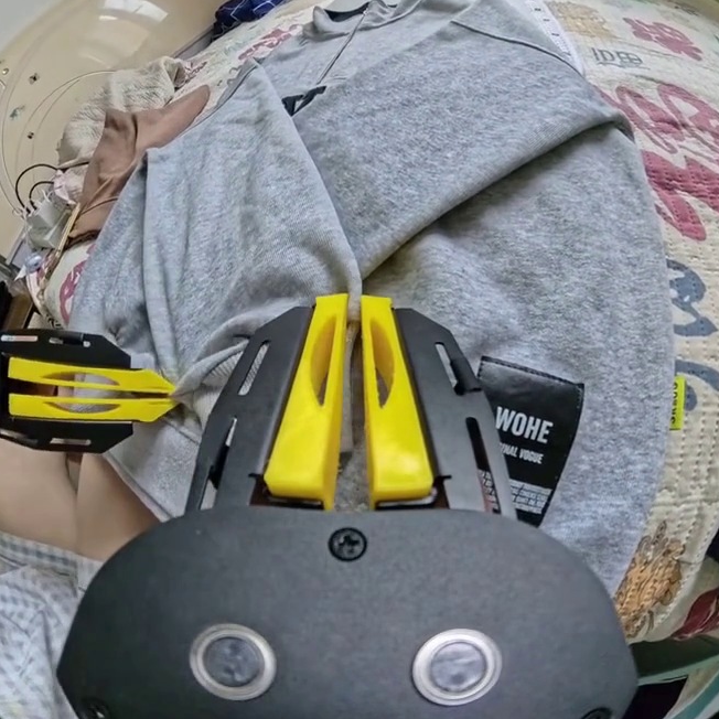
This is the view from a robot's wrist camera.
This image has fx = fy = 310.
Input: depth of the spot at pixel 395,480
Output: 66mm.
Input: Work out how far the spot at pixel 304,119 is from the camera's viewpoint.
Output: 258mm.
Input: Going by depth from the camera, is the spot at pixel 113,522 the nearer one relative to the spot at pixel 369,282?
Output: No.
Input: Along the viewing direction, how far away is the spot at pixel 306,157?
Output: 221mm.
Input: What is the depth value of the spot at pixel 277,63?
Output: 370mm.
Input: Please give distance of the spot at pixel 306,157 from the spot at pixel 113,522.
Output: 395mm.
